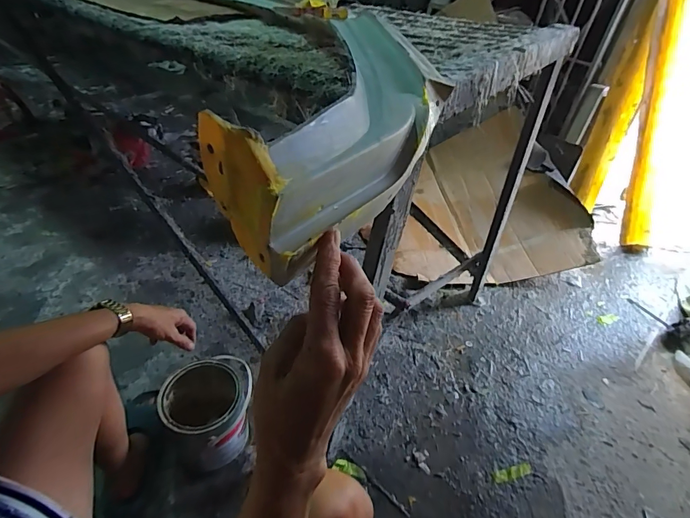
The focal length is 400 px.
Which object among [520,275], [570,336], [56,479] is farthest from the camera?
[520,275]

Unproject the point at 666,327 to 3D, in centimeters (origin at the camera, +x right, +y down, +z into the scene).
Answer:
(103.9, 22.3, 129.3)

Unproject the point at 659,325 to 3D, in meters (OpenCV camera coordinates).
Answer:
(1.029, 0.216, 1.306)

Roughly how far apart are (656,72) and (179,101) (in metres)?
2.25

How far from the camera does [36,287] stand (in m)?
1.25

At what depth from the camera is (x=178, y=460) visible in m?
0.87

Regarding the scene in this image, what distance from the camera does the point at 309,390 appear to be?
0.827 feet

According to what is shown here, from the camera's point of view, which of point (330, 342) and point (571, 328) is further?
point (571, 328)

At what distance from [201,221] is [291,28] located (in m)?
0.96

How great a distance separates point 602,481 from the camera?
3.064ft

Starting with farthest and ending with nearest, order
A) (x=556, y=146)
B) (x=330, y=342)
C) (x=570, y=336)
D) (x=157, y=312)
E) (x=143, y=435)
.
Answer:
1. (x=556, y=146)
2. (x=570, y=336)
3. (x=143, y=435)
4. (x=157, y=312)
5. (x=330, y=342)

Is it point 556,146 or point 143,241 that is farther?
point 556,146

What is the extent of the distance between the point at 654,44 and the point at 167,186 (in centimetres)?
188.3

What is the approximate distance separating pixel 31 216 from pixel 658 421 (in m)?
2.12

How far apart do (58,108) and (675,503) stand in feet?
9.52

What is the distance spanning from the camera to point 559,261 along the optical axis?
4.591 ft

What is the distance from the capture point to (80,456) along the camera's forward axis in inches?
21.45

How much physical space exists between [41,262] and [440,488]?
4.496 ft

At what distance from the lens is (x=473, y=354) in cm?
117.0

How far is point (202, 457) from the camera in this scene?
2.869 ft

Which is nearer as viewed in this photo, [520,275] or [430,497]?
[430,497]

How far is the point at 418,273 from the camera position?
54.55 inches

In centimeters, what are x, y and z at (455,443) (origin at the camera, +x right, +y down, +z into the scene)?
(27.1, 45.0, 97.7)
